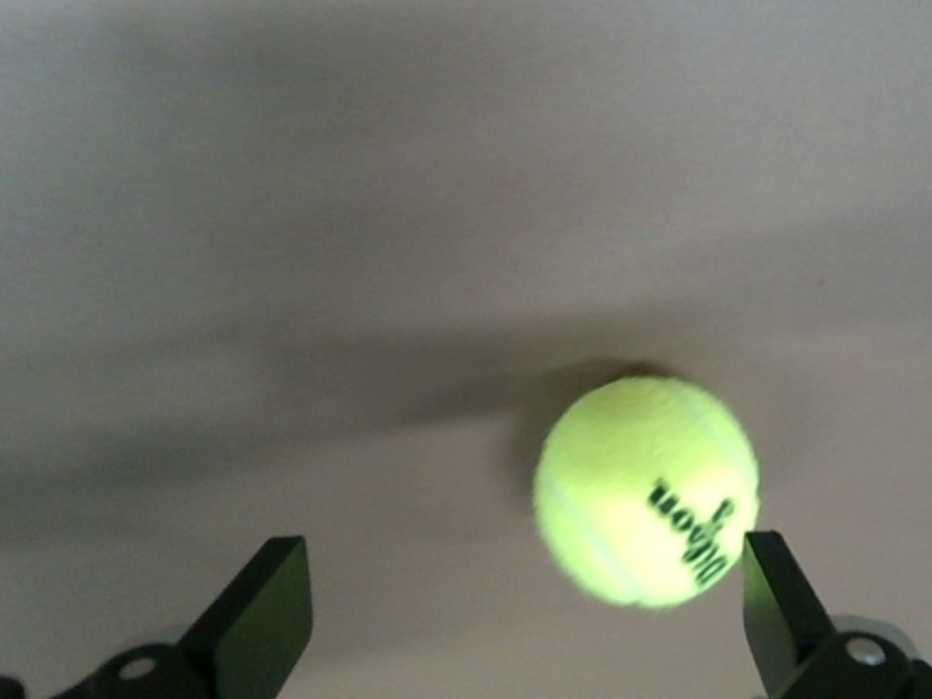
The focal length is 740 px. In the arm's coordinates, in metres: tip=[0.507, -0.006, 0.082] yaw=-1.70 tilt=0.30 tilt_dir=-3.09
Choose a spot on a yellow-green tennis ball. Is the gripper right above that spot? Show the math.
Yellow-green tennis ball: at (644, 485)
Going straight down, the gripper lands at: (524, 360)
Error right in the picture ≈ 0.032 m
Error up in the picture ≈ -0.011 m
Picture right, in the arm's axes = (cos(yaw), sin(yaw)) = (cos(-1.70), sin(-1.70)) = (-0.129, -0.992)
Picture up, in the arm's axes = (-sin(yaw), cos(yaw)) = (0.992, -0.129)
Move = error right * picture right + error up * picture up = 0.032 * (-0.129, -0.992) + (-0.011) * (0.992, -0.129) = (-0.015, -0.030) m
Goal = tip + move = (0.507, -0.006) + (-0.015, -0.030) = (0.492, -0.036) m
Distance to move = sqrt((-0.015)^2 + (-0.030)^2) = 0.034 m
Lined up (within 0.02 m)? 0.034 >= 0.02, so no
